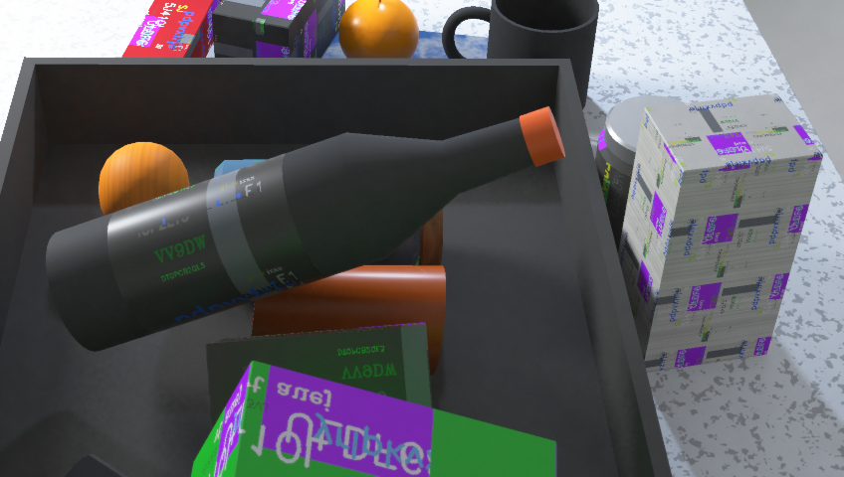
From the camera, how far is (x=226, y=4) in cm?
109.3

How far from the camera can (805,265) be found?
100.3 centimetres

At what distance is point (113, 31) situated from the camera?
119.5 cm

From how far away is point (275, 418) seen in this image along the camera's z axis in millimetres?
616

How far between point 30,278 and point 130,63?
17.9cm

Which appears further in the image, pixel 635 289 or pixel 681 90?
pixel 681 90

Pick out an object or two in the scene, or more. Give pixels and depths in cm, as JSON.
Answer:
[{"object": "box", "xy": [714, 227], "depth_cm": 84.3}]

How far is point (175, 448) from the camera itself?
33.38 inches

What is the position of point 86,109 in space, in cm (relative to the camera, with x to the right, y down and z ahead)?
(-24.9, -9.5, 105.0)

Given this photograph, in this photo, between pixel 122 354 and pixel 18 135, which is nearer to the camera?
pixel 122 354

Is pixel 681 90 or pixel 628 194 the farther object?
pixel 681 90

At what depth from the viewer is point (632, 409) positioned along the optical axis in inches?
31.78

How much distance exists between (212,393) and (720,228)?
0.314 meters

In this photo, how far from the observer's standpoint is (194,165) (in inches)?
41.59

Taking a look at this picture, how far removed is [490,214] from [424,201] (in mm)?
240

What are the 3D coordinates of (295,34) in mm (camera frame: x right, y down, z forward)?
(-98, -157, 1090)

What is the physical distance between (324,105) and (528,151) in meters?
0.309

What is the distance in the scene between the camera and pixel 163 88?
104.2 cm
